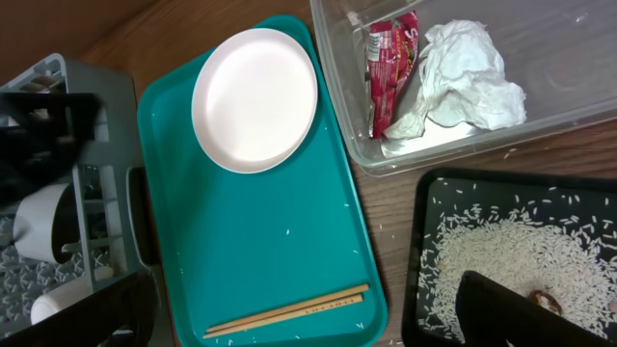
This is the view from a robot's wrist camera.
**Please verify whether the lens is less than 0.6 metres from the red wrapper at pixel column 390, row 71.
[1] No
[2] Yes**
2

**Please verify whether the lens is less than 0.2 metres from the white tissue at pixel column 463, row 71.
[1] Yes
[2] No**
2

**Please verify whether the lens is less than 0.12 metres from point column 523, row 156.
[1] Yes
[2] No**
2

**Please verify whether the lens is less than 0.2 metres from point column 352, row 206.
[1] Yes
[2] No**
2

**Please verify whether the lens is less than 0.2 metres from point column 151, row 235.
[1] Yes
[2] No**
2

**Please verify whether the lens is less than 0.65 metres from the round pale plate at pixel column 255, row 99.
[1] Yes
[2] No**
1

